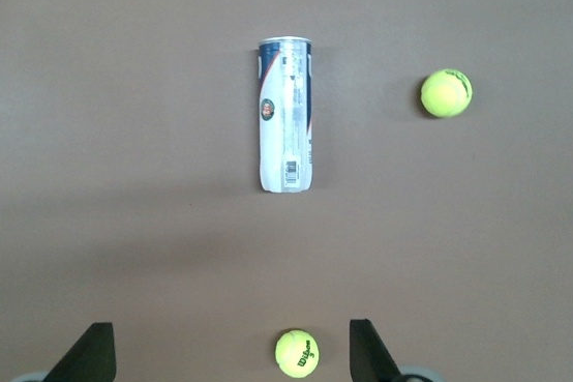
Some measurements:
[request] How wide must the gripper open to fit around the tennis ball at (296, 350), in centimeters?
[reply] 6.6 cm
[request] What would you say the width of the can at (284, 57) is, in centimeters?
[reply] 7.1 cm
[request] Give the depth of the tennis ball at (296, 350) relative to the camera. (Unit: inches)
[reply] 24.1 in
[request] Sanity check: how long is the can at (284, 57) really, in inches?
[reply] 8.3 in
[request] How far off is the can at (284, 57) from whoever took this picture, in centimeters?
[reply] 53.6 cm
